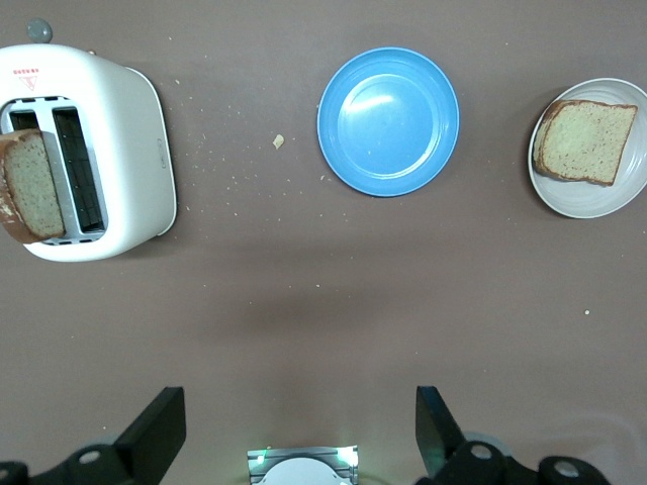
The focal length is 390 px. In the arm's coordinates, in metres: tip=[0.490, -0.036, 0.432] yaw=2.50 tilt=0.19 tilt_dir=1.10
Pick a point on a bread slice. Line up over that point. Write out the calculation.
Bread slice: at (30, 209)
Spot straight below the gripper: (310, 209)
Error right in the picture ~ -0.263 m
Error up in the picture ~ 0.045 m
Picture right, in the arm's axes = (cos(yaw), sin(yaw)) = (cos(2.50), sin(2.50)) = (-0.801, 0.598)
Picture up, in the arm's axes = (-sin(yaw), cos(yaw)) = (-0.598, -0.801)
Move = error right * picture right + error up * picture up = -0.263 * (-0.801, 0.598) + 0.045 * (-0.598, -0.801) = (0.184, -0.193) m
Target = tip + move = (0.490, -0.036) + (0.184, -0.193) = (0.674, -0.229) m
Distance to move = sqrt(0.184**2 + (-0.193)**2) = 0.267 m
Lined up before moving (within 0.02 m)? 0.267 >= 0.02, so no
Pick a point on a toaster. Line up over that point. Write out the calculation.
Toaster: at (95, 108)
Spot straight below the gripper: (310, 209)
Error right in the picture ~ -0.212 m
Error up in the picture ~ 0.137 m
Picture right, in the arm's axes = (cos(yaw), sin(yaw)) = (cos(2.50), sin(2.50)) = (-0.801, 0.598)
Picture up, in the arm's axes = (-sin(yaw), cos(yaw)) = (-0.598, -0.801)
Move = error right * picture right + error up * picture up = -0.212 * (-0.801, 0.598) + 0.137 * (-0.598, -0.801) = (0.088, -0.237) m
Target = tip + move = (0.490, -0.036) + (0.088, -0.237) = (0.578, -0.273) m
Distance to move = sqrt(0.088**2 + (-0.237)**2) = 0.253 m
Lined up before moving (within 0.02 m)? 0.253 >= 0.02, so no
